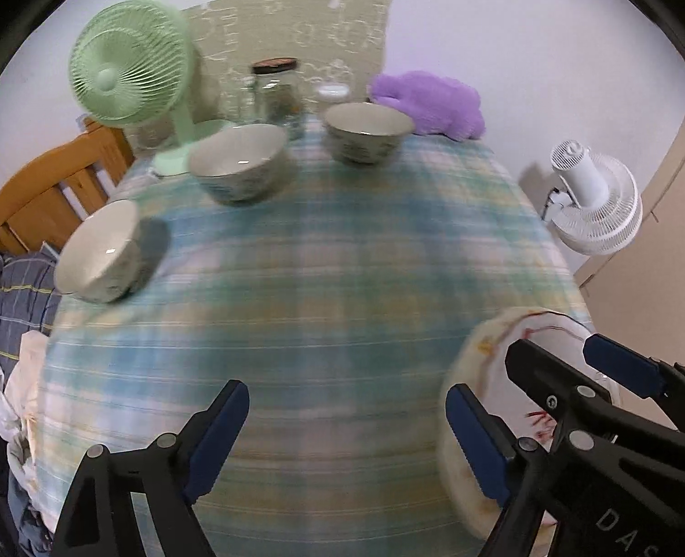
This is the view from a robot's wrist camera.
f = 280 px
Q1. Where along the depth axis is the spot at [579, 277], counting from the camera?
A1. about 944 millimeters

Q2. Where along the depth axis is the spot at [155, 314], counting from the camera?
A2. about 234 millimeters

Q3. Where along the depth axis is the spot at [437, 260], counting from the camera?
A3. about 281 millimeters

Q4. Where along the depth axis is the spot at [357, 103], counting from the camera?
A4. about 365 millimeters

